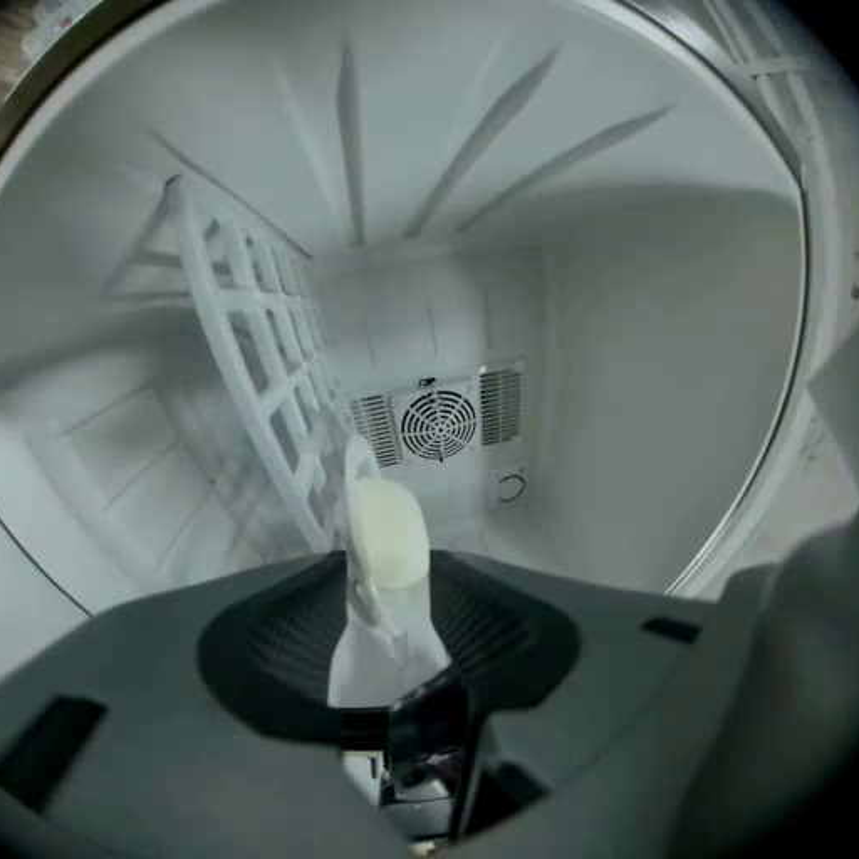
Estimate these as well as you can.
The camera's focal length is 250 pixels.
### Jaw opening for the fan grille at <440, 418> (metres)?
I'd estimate 0.08 m.

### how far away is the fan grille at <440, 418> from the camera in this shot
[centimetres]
I'd estimate 25 cm.

